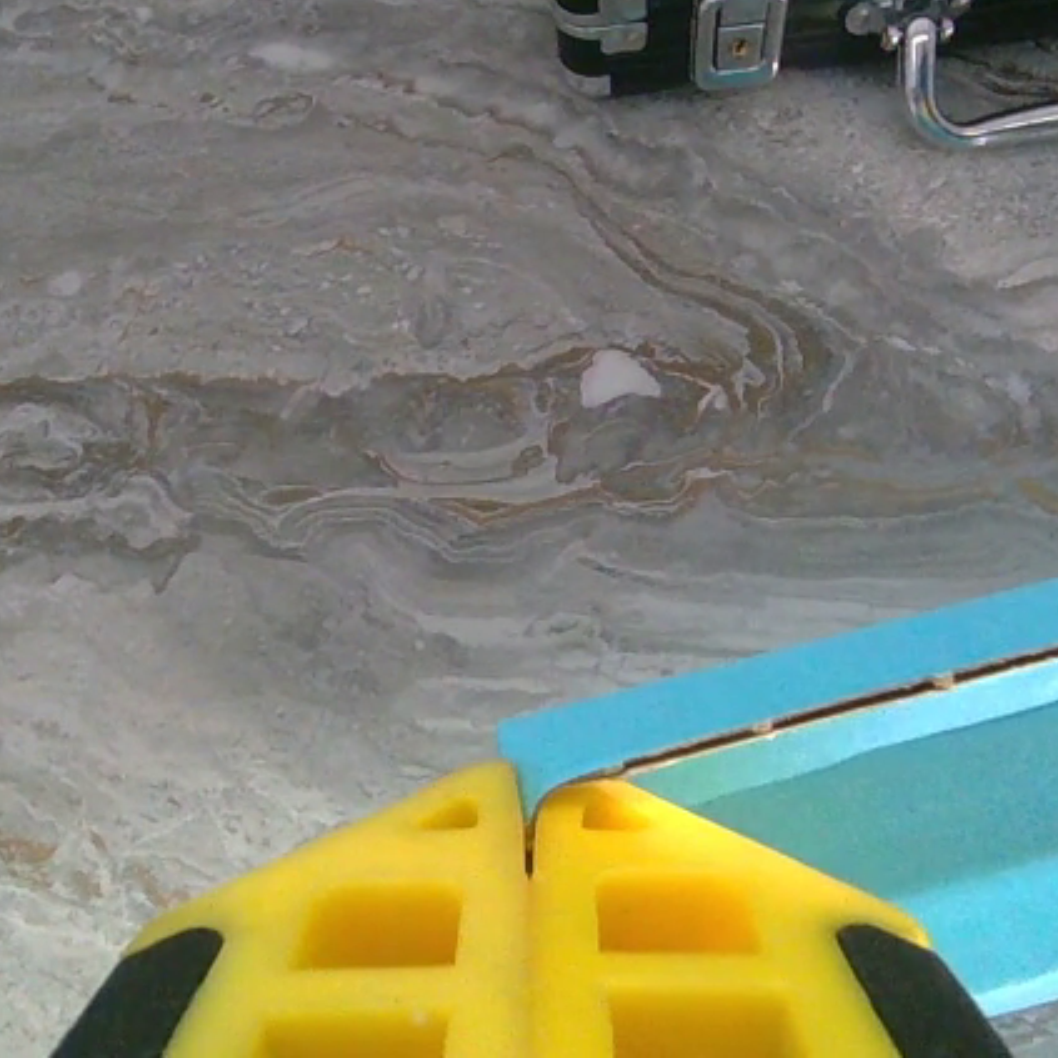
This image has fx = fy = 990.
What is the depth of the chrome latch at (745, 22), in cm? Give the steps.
Physical span ~ 2.7 cm
Edge pixels: (693, 20), (783, 25)
Span in pixels = sqrt((783 - 693)**2 + (25 - 20)**2) = 90 px
Depth = focal length * physical span / span in pixels = 990 * 2.7 / 90 = 29.7 cm
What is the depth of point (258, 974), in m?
0.059
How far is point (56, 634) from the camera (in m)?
0.259
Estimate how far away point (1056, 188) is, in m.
0.282
